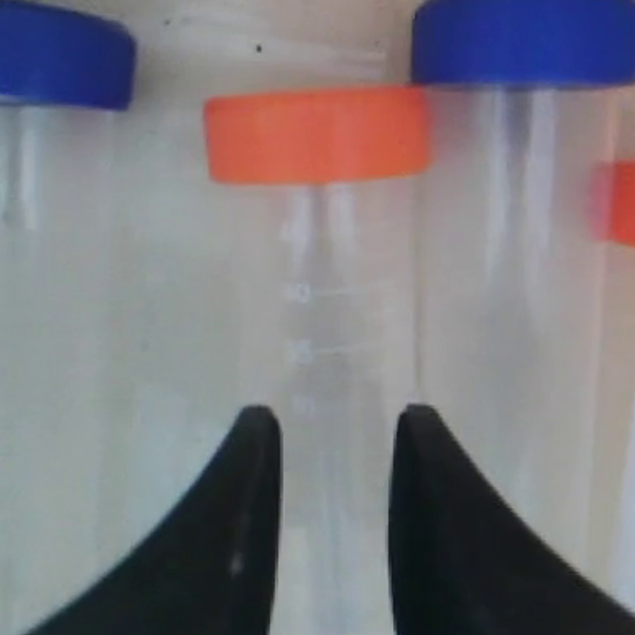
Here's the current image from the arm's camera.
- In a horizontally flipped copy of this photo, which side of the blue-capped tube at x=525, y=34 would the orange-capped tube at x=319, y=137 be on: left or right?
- right
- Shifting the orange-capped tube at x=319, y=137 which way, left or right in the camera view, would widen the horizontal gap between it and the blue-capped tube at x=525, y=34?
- left
